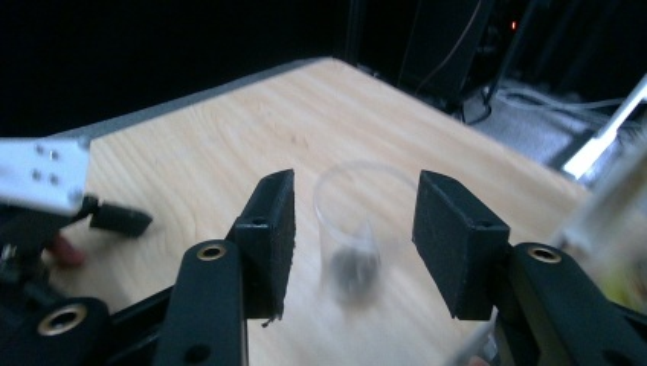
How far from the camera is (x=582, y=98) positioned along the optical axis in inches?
66.48

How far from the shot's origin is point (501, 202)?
34.2cm

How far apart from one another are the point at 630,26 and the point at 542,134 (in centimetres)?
57.1

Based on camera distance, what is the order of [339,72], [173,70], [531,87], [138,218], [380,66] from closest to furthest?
[138,218] < [339,72] < [173,70] < [380,66] < [531,87]

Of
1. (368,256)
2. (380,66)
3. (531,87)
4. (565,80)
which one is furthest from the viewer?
(531,87)

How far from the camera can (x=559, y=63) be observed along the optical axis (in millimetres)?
1707

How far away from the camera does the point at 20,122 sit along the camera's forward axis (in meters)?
0.894

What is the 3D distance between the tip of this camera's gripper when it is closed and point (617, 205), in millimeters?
113

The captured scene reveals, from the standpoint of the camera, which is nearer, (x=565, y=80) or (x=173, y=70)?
(x=173, y=70)

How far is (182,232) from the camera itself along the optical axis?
29.1cm

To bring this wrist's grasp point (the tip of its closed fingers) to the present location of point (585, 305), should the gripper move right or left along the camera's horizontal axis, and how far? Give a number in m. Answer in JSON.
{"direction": "right", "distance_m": 0.033}

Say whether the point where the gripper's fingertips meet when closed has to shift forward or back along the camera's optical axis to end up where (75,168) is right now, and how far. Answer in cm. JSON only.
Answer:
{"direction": "forward", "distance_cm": 6.3}

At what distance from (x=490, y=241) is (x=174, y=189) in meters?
0.314

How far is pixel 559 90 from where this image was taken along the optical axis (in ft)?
5.748

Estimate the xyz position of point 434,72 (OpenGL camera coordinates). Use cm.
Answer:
(47.9, 47.6, -142.7)

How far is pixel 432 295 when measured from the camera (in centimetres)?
26.2

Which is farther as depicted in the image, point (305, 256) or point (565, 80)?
point (565, 80)

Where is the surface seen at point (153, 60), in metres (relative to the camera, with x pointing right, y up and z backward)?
(-0.517, 0.374, -1.006)

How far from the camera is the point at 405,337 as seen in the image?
0.238 meters

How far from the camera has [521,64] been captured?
183.8 centimetres

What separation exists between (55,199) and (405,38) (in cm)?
147.1

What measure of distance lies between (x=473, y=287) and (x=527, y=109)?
1.948 meters

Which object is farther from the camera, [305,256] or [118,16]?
[118,16]

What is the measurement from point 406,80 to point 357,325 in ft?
4.754

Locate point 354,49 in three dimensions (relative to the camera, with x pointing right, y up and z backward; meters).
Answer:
(0.124, 0.518, -1.287)

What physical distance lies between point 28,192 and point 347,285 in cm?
19.1

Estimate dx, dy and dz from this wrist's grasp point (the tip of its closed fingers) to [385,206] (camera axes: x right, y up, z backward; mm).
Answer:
(36, -11, -128)
